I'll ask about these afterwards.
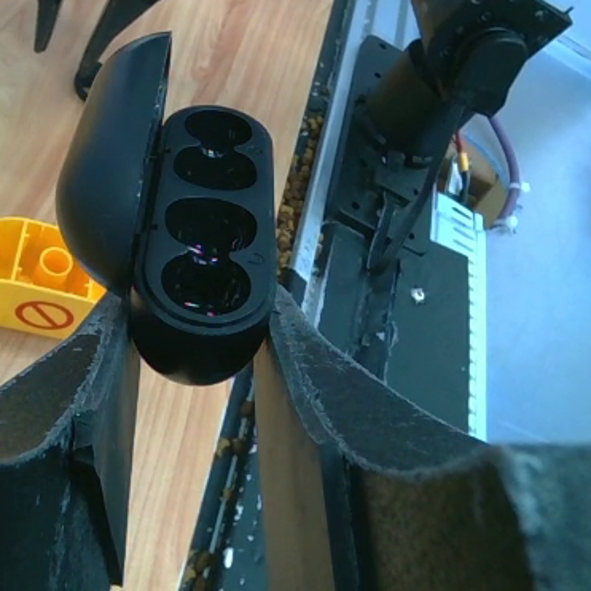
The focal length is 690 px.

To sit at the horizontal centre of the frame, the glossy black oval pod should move right.
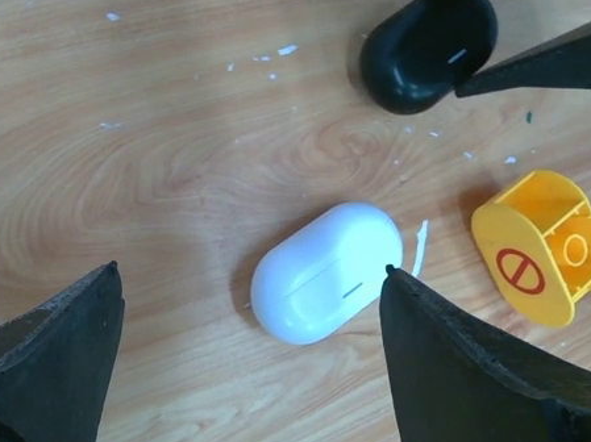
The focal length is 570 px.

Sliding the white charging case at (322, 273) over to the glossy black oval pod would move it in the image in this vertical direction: up.
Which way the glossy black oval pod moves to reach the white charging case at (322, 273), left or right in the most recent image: left.
